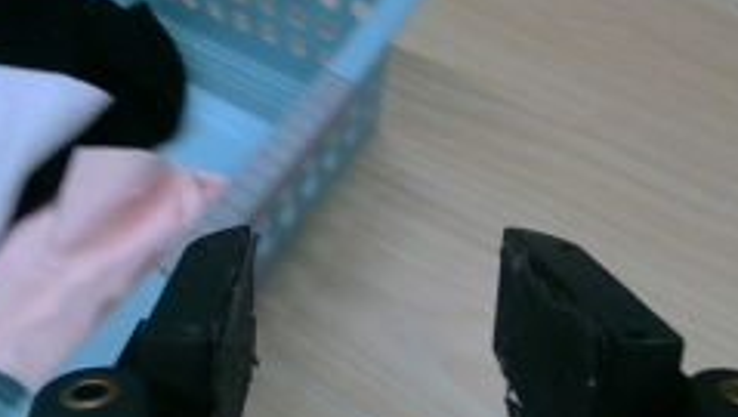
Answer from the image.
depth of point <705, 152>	29.9 cm
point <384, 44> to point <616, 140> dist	13.8 cm
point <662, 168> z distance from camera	29.3 cm
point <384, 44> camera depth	20.9 cm
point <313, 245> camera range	26.3 cm
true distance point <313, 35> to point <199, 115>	6.1 cm
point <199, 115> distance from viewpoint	29.3 cm
